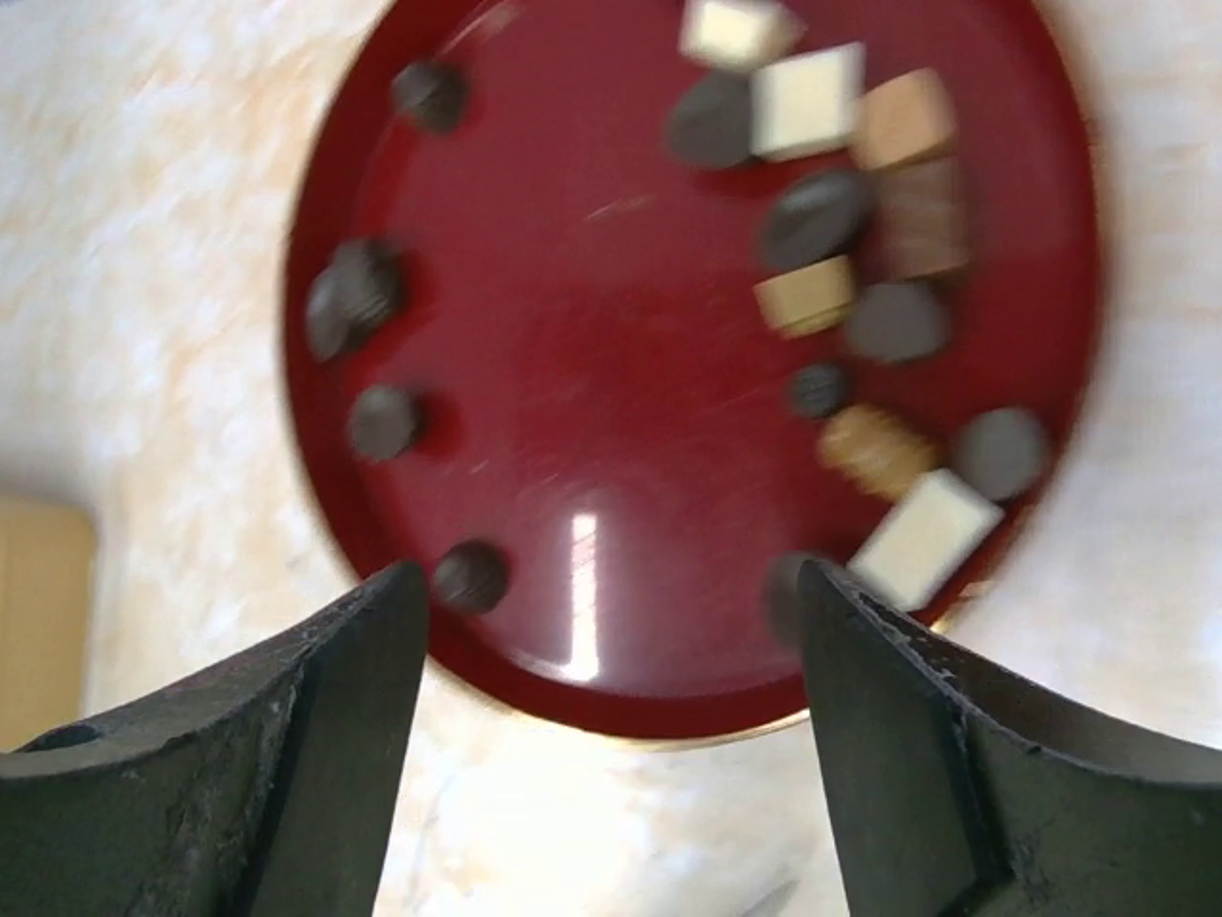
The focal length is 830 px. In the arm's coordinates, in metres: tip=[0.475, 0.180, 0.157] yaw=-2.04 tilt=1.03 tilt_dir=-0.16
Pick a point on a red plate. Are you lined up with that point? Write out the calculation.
Red plate: at (613, 453)
Spot straight below the gripper: (806, 561)
Error right in the picture ≈ -0.068 m
Error up in the picture ≈ 0.037 m
Picture right, in the arm's axes = (cos(yaw), sin(yaw)) = (cos(-2.04), sin(-2.04)) = (-0.452, -0.892)
Picture up, in the arm's axes = (-sin(yaw), cos(yaw)) = (0.892, -0.452)
Move = error right × picture right + error up × picture up = -0.068 × (-0.452, -0.892) + 0.037 × (0.892, -0.452) = (0.064, 0.044) m
New position = tip + move = (0.475, 0.180) + (0.064, 0.044) = (0.539, 0.224) m
Distance to move = √(0.064² + 0.044²) = 0.078 m
Lined up (within 0.02 m)? 0.078 ≥ 0.02, so no
